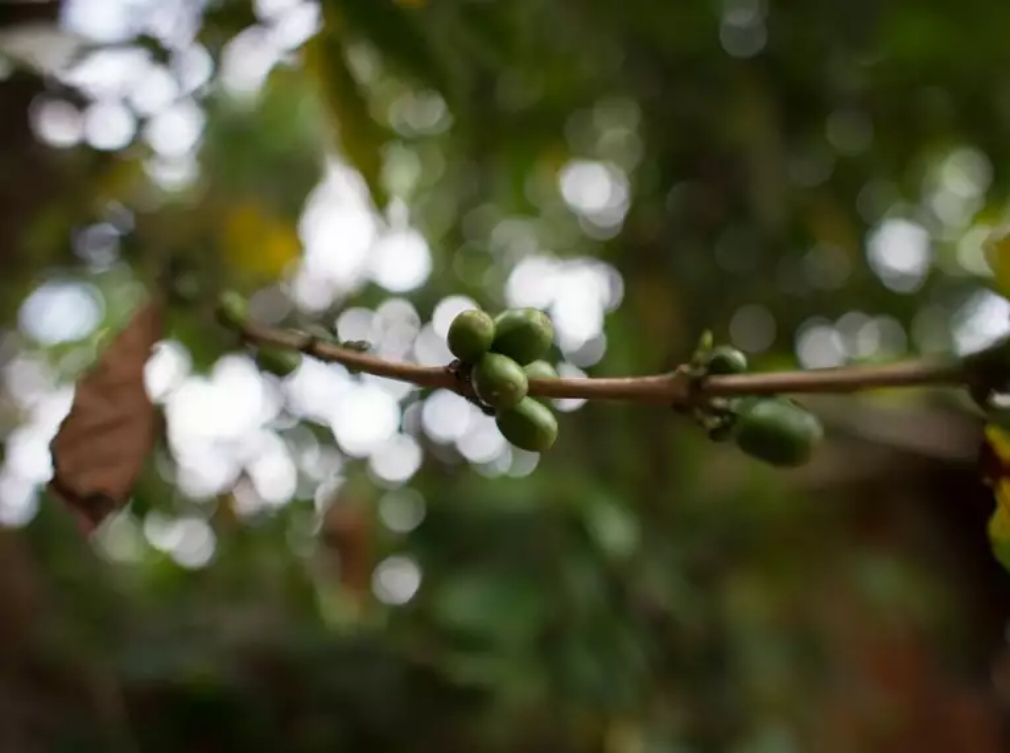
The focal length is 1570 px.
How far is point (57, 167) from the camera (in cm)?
50.2
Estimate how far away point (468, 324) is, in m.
0.281
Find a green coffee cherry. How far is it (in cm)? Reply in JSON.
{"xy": [776, 431], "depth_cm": 29.7}
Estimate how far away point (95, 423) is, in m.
0.342
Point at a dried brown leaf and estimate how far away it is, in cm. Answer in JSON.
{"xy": [108, 423], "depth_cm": 34.4}
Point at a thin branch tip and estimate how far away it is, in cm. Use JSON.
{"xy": [635, 385], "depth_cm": 28.0}
